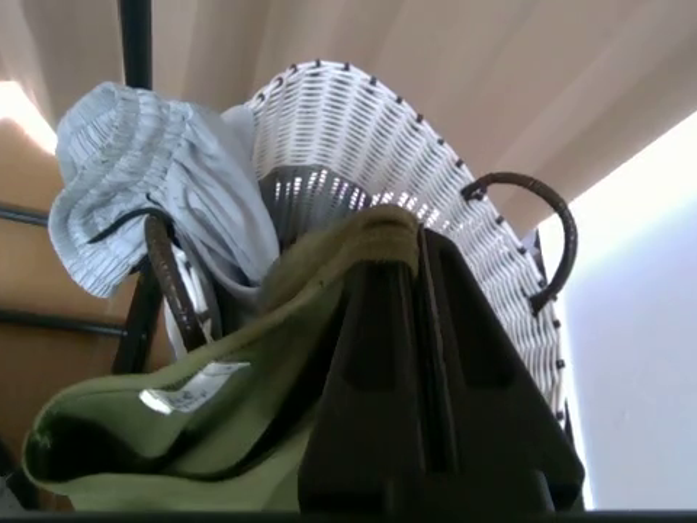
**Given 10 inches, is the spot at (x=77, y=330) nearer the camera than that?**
Nope.

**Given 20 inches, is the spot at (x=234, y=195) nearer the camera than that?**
Yep.

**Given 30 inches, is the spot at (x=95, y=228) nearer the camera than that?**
Yep.

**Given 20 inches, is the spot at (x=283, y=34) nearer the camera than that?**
Nope.

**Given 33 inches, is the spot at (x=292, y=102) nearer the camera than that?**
Yep.

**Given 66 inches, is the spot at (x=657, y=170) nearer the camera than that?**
Yep.

